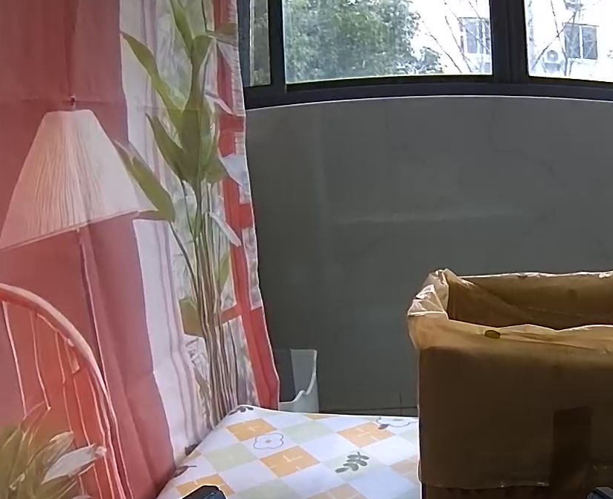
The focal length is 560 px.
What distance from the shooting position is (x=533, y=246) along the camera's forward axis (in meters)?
1.59

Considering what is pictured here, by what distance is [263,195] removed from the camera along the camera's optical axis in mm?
1679

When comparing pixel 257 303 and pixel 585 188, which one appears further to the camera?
pixel 585 188

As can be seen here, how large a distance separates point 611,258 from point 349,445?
4.264 ft

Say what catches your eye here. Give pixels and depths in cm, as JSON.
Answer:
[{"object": "checked tablecloth", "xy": [297, 460], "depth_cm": 62.5}]

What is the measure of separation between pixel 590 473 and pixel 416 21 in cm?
159.4

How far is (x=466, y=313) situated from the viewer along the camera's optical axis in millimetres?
535

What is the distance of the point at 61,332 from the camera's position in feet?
1.63

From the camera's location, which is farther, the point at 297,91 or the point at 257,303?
the point at 297,91

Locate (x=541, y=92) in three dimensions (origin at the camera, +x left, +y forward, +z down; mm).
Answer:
(-717, 1613, -527)

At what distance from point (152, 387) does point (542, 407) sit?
0.48 m

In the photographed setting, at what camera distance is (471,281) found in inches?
21.31

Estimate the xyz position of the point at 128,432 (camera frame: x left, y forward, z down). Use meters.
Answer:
(0.212, 0.596, 0.200)

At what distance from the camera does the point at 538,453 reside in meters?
0.36

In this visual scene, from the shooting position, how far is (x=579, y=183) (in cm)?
153.0

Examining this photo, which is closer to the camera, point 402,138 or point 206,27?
point 206,27

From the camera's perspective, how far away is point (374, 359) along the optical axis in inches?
68.12

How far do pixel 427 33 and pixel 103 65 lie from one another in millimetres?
1327
